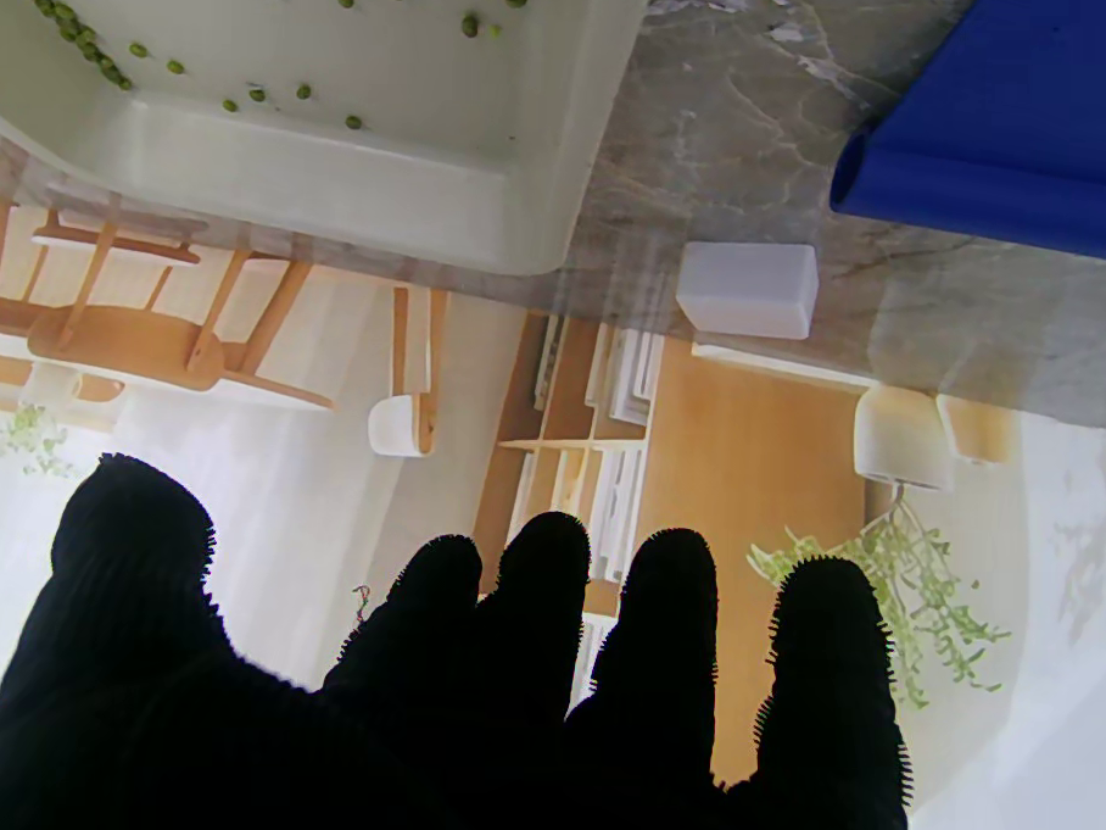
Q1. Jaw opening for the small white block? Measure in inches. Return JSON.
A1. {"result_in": 2.5}

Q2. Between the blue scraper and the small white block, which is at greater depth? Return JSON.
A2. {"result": "small white block"}

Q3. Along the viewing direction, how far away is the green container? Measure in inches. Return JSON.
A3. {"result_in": 11.5}

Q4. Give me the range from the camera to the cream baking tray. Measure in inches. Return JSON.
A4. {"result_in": 11.4}

